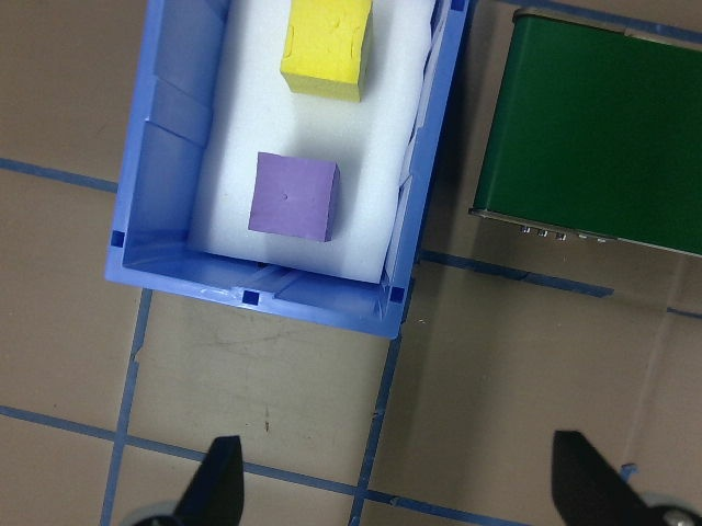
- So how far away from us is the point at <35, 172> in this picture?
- ~48.1 centimeters
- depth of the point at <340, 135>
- ~43.5 centimeters
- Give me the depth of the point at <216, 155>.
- ~44.0 centimeters
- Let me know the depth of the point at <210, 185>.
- ~44.2 centimeters
